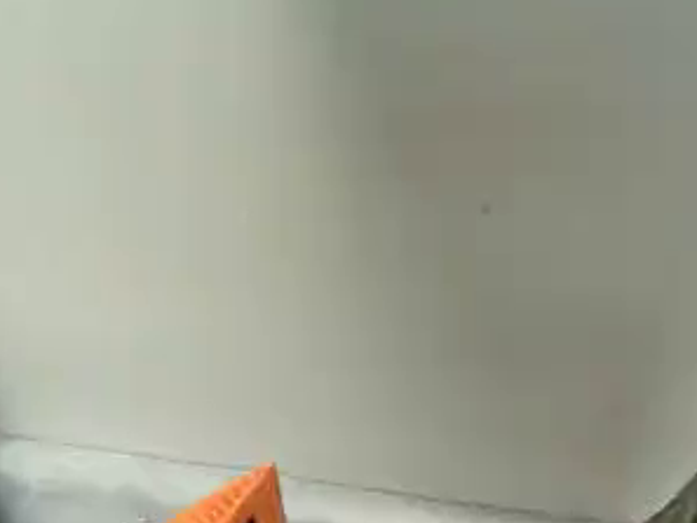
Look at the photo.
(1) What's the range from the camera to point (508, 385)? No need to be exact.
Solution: 12 inches
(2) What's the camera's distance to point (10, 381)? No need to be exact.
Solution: 19 inches
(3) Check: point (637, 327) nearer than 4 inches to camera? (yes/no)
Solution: No
